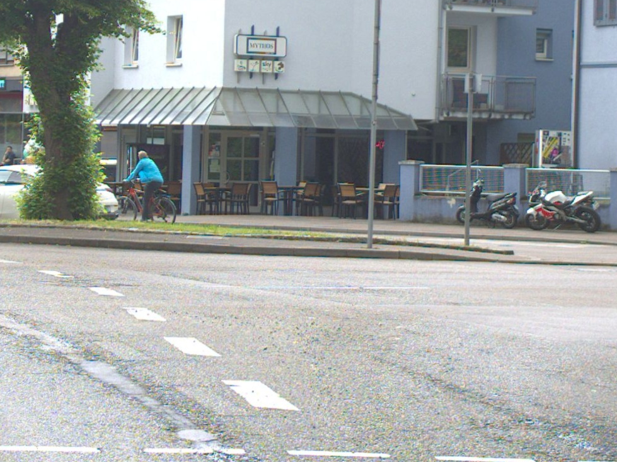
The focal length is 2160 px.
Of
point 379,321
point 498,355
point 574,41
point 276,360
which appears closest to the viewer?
point 276,360

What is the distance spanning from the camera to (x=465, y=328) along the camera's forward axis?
62.5ft

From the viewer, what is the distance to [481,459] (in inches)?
425

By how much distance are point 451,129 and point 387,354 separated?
45881 mm

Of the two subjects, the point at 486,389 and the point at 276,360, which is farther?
the point at 276,360

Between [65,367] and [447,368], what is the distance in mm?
2789

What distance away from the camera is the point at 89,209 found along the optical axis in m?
38.7

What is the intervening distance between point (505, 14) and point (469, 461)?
50.1 meters

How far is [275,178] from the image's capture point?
61.1 metres

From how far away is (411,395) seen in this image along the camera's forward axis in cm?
1349

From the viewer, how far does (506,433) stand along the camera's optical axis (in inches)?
467

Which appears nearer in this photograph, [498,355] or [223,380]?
[223,380]

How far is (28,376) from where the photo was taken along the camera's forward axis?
13792mm

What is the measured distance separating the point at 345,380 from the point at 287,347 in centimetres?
222

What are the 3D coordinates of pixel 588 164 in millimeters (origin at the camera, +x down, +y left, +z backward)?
(-1642, -6914, -53881)

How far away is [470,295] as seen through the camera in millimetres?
24265

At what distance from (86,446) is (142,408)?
1.56 m

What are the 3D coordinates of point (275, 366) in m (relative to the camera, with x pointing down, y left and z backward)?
(0.93, 0.23, -15.10)

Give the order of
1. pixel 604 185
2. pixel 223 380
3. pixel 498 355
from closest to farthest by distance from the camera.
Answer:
pixel 223 380 → pixel 498 355 → pixel 604 185

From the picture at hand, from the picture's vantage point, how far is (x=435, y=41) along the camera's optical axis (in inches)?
2301

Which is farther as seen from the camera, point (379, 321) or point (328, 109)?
point (328, 109)

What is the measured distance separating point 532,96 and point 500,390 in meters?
47.6

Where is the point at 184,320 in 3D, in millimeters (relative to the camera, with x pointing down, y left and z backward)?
(771, 1073, -18717)
